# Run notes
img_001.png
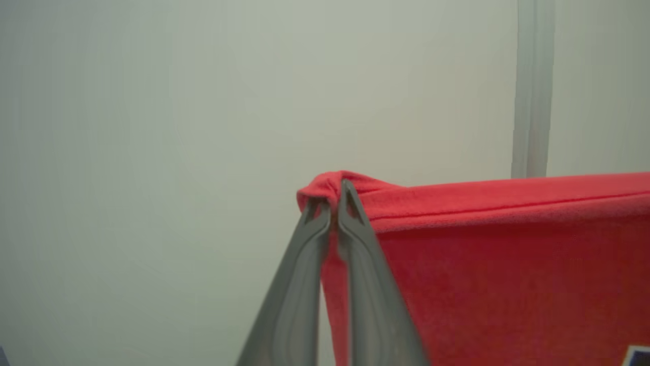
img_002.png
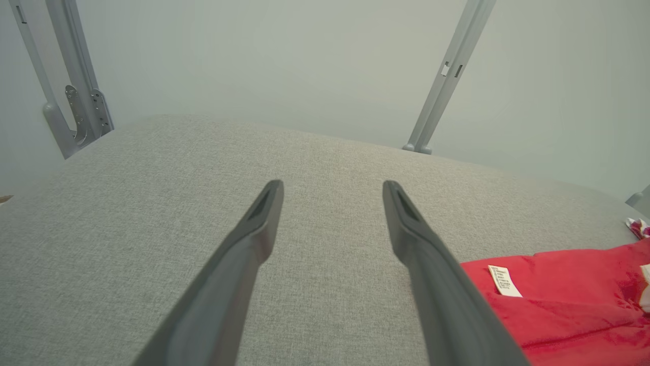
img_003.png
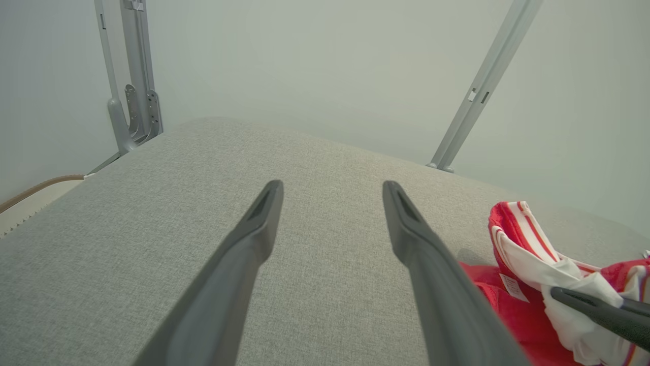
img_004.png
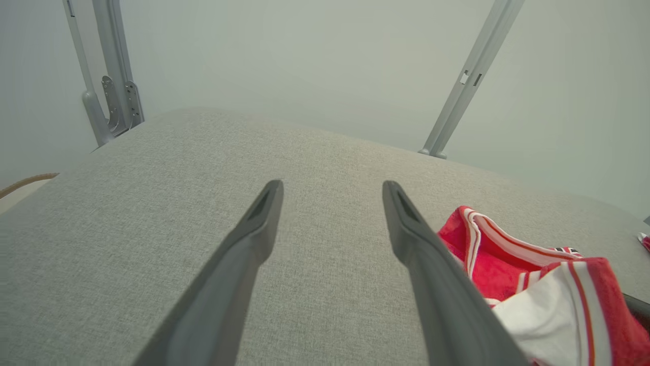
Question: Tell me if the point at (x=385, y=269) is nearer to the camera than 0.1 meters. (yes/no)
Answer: no

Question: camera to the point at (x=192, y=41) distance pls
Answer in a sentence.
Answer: The point at (x=192, y=41) sits about 0.637 meters away.

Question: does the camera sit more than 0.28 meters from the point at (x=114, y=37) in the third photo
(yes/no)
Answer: yes

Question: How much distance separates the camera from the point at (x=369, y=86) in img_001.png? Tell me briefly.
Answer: 0.386 meters or so.

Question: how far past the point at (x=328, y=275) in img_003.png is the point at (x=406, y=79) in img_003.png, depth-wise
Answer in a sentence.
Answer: The point at (x=406, y=79) in img_003.png is farther by 0.406 meters.

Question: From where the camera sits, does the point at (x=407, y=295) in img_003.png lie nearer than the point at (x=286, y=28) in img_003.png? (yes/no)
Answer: yes

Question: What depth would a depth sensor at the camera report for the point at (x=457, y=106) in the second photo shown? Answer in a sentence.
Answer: The depth is 0.661 meters.

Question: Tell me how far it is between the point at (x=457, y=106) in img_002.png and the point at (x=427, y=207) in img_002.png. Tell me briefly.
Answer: About 0.462 meters.

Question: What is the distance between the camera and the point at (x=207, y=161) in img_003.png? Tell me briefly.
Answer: 0.350 meters, roughly.

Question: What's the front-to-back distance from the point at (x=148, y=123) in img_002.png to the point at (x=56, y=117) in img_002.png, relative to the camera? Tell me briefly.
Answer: Estimated 0.184 meters.

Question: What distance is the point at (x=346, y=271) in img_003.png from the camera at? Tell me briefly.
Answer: Somewhere near 0.252 meters.

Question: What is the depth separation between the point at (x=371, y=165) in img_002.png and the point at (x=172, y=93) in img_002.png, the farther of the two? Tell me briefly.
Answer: 0.275 meters behind.

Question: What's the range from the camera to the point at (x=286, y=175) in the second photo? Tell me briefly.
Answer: About 0.324 meters.

